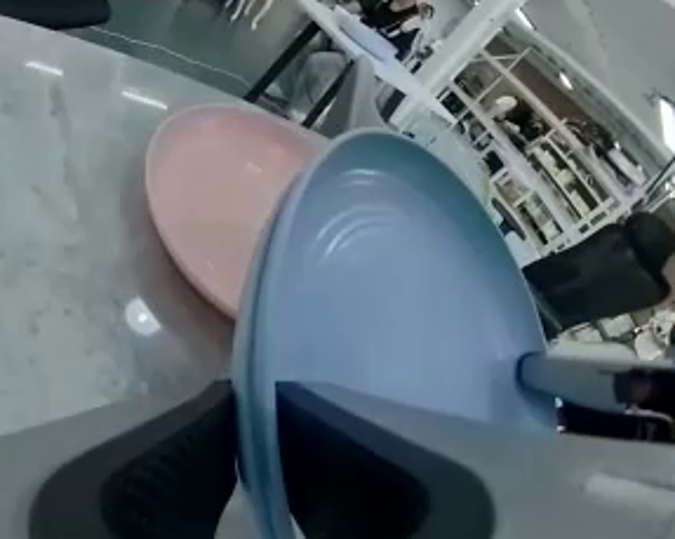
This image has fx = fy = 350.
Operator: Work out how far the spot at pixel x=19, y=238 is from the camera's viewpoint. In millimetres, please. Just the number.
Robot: 157
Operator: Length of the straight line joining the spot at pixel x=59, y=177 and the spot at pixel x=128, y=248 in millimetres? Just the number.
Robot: 73
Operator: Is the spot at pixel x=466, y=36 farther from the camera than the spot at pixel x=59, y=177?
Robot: Yes.
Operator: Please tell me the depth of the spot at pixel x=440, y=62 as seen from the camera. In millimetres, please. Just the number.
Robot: 3114
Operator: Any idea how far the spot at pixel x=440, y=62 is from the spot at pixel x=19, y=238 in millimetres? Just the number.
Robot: 3748
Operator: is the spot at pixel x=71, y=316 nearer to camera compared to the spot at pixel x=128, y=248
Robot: Yes.
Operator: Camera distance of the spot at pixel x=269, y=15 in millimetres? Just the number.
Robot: 3151
